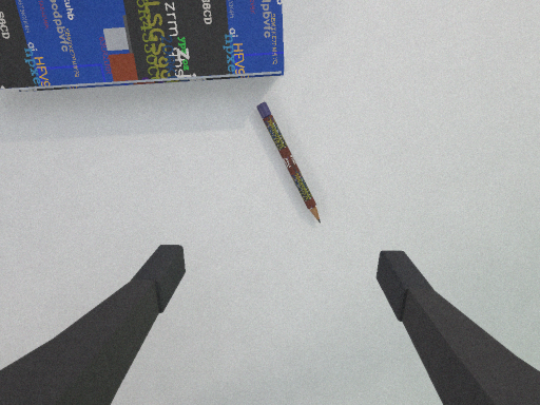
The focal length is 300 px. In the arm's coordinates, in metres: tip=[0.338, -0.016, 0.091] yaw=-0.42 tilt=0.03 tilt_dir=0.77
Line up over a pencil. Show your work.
Pencil: at (288, 158)
Spot straight below the gripper: (279, 174)
Error right in the picture ≈ 0.006 m
Error up in the picture ≈ 0.015 m
Picture right, in the arm's axes = (cos(yaw), sin(yaw)) = (cos(-0.42), sin(-0.42)) = (0.913, -0.408)
Picture up, in the arm's axes = (-sin(yaw), cos(yaw)) = (0.408, 0.913)
Move = error right × picture right + error up × picture up = 0.006 × (0.913, -0.408) + 0.015 × (0.408, 0.913) = (0.012, 0.011) m
New position = tip + move = (0.338, -0.016) + (0.012, 0.011) = (0.350, -0.005) m
Distance to move = √(0.012² + 0.011²) = 0.016 m
Lined up before moving (within 0.02 m)? 0.016 < 0.02, so yes
